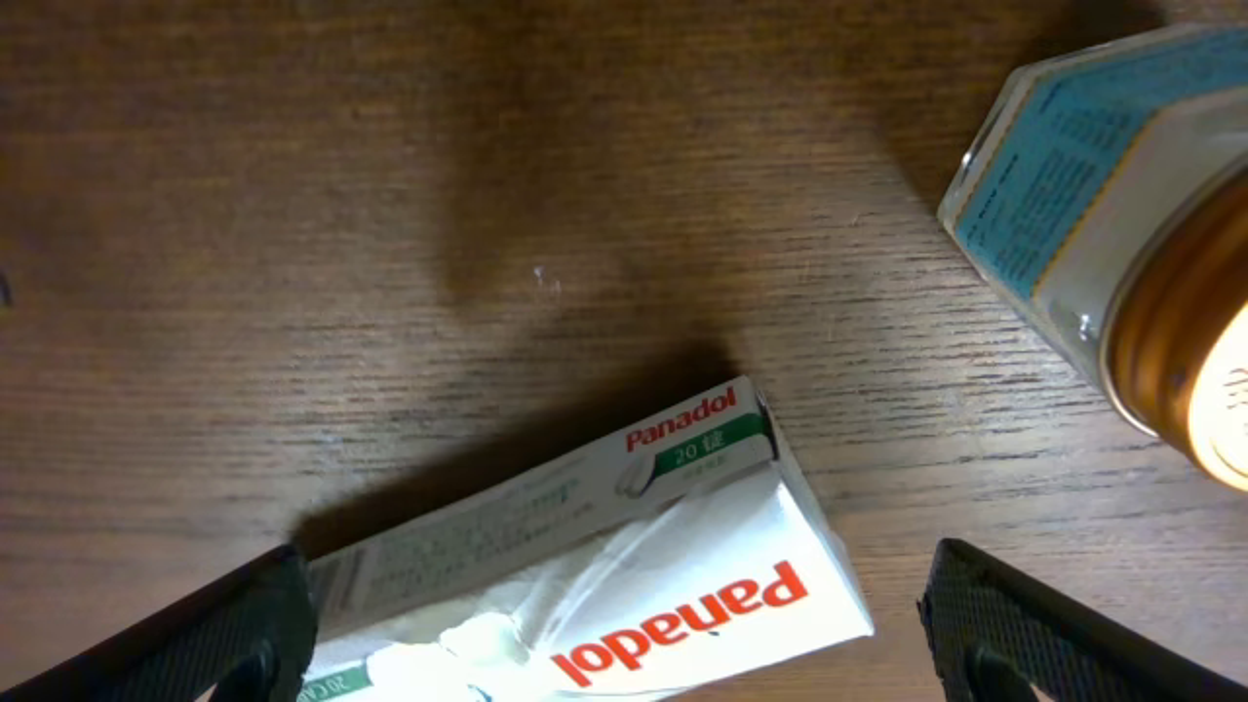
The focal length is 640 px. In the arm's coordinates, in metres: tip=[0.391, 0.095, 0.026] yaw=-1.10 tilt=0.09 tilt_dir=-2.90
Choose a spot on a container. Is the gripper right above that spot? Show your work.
Container: pixel (1094, 205)
Where the gripper would land: (622, 505)
Offset right in the image ≈ 0.053 m
Offset up in the image ≈ 0.056 m
Image right, in the arm's axes = (cos(yaw), sin(yaw)) = (cos(-1.10), sin(-1.10)) = (0.454, -0.891)
Image up, in the arm's axes = (-sin(yaw), cos(yaw)) = (0.891, 0.454)
Move = offset right × image right + offset up × image up = 0.053 × (0.454, -0.891) + 0.056 × (0.891, 0.454) = (0.074, -0.022) m
Goal = tip + move = (0.391, 0.095) + (0.074, -0.022) = (0.465, 0.073) m
Length of the move = √(0.074² + (-0.022)²) = 0.077 m
Lined up (within 0.02 m)? 0.077 ≥ 0.02, so no
